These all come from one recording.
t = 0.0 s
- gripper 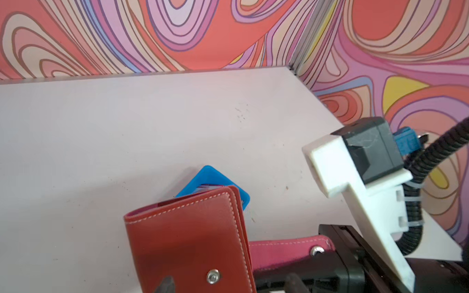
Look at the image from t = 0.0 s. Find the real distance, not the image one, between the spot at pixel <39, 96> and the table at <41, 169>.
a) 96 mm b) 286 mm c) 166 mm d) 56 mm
c)

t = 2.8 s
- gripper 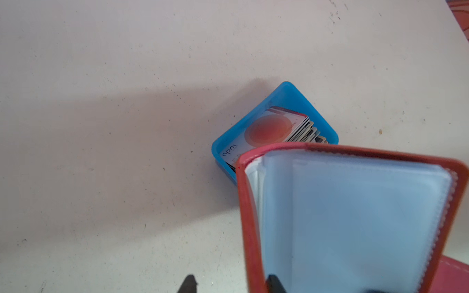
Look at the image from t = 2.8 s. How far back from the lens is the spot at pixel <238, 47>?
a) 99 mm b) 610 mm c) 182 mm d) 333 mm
d)

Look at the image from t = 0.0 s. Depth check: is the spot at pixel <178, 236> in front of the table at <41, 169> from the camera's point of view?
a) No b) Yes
b)

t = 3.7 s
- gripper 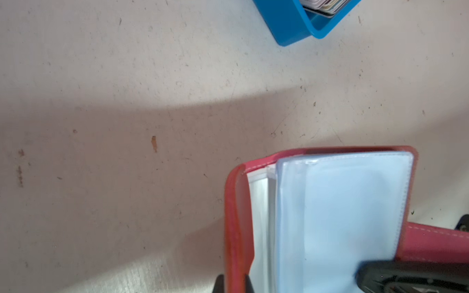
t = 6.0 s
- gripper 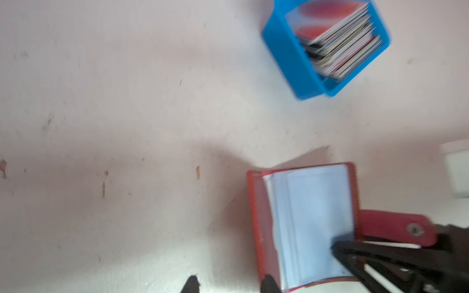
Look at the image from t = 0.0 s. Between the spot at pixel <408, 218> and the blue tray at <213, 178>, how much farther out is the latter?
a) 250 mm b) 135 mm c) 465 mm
a)

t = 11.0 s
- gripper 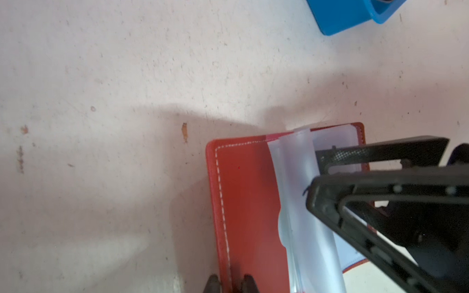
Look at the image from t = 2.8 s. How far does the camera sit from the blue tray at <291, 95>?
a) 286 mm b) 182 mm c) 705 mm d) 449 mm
a)

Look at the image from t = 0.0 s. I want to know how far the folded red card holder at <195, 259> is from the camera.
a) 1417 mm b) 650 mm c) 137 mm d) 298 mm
c)

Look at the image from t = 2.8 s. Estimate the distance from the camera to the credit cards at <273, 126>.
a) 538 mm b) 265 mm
b)

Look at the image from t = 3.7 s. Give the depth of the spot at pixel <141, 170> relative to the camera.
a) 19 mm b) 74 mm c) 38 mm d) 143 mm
d)

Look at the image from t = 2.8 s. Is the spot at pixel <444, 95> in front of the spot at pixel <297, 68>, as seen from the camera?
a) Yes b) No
b)

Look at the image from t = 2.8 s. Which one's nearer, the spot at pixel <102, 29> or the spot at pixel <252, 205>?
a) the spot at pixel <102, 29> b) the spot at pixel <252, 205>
b)

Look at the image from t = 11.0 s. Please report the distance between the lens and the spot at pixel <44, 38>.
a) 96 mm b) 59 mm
a)

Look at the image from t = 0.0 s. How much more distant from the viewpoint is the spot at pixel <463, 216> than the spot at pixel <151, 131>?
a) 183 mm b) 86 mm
b)

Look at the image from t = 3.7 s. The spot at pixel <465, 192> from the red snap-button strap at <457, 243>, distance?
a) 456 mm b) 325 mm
b)

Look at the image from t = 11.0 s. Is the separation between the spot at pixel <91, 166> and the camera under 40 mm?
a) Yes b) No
b)

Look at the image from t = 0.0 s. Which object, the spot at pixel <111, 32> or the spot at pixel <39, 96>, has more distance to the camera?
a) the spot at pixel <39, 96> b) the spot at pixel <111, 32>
b)

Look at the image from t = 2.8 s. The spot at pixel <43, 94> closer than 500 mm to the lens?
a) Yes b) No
a)

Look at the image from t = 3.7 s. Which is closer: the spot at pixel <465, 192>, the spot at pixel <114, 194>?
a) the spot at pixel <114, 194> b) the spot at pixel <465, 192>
a)

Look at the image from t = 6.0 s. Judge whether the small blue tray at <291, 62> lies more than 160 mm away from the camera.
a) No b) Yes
b)

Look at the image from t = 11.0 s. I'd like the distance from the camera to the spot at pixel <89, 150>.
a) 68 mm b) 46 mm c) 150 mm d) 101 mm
d)

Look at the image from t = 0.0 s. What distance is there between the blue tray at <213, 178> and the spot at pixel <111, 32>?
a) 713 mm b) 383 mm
b)

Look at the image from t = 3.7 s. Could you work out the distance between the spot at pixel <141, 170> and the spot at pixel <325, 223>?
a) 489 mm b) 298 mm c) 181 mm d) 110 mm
d)

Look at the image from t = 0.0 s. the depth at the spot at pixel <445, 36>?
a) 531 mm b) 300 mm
a)

